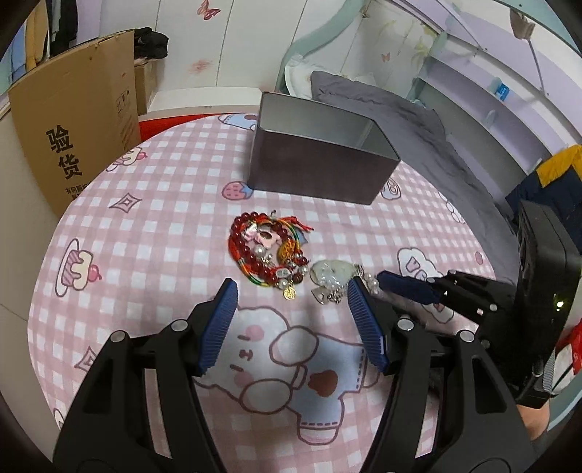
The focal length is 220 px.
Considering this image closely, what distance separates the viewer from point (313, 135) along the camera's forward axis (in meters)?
0.273

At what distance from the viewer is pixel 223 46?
3.000ft

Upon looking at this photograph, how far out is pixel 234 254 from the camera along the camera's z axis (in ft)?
0.543

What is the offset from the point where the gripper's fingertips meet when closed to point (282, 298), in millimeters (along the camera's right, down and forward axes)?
(-7, 20, 28)

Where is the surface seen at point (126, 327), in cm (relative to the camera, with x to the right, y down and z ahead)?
(-11.3, 7.1, 11.1)

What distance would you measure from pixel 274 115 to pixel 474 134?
1.664 m

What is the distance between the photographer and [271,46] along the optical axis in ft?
3.288

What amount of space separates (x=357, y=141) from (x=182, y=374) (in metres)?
0.303

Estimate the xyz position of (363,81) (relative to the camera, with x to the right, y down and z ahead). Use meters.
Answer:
(0.502, -1.002, 1.294)

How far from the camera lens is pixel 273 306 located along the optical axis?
0.153 m

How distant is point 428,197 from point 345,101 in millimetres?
918

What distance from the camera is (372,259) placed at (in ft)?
0.663

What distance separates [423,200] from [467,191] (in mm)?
852

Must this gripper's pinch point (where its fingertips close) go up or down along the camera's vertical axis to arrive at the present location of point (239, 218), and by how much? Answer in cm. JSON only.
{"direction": "up", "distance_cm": 3.9}

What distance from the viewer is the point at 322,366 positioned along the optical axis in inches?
5.22

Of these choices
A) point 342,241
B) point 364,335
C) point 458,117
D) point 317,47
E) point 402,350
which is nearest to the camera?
point 402,350

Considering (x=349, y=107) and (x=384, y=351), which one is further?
(x=349, y=107)

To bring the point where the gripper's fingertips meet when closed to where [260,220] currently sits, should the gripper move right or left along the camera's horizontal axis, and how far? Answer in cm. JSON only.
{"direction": "left", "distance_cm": 2.6}

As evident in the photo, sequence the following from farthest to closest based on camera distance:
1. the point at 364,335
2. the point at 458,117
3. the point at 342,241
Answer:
the point at 458,117
the point at 342,241
the point at 364,335

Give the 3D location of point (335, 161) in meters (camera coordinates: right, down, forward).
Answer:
(0.039, -0.057, 0.196)

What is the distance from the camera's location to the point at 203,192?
0.654 ft

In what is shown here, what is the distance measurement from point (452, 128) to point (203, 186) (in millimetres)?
1849

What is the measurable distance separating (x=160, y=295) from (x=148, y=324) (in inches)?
0.91

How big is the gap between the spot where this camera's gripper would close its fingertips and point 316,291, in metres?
0.046

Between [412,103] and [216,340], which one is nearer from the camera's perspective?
[216,340]

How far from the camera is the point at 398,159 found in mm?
198

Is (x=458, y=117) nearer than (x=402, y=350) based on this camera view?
No
